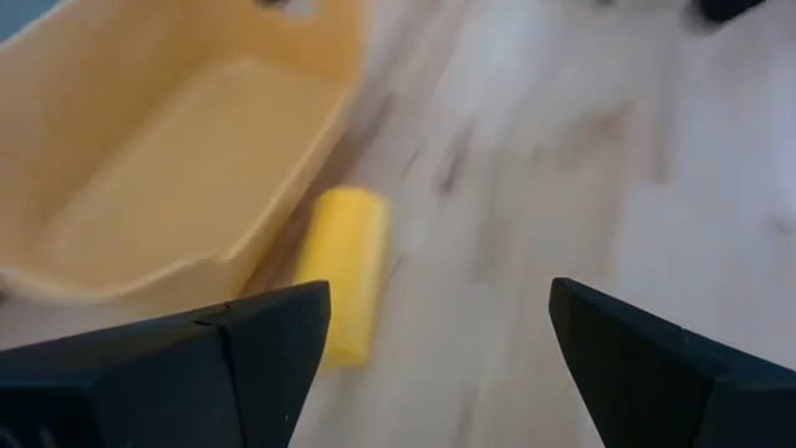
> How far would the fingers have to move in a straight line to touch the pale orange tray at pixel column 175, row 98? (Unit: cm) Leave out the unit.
17.1
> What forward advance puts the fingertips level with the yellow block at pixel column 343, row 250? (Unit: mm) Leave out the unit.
38
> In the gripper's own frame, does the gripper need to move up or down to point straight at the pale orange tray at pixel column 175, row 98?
up
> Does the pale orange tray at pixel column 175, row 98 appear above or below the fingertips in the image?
above
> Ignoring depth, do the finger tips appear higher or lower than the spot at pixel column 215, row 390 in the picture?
higher
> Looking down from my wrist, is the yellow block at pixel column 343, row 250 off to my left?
yep
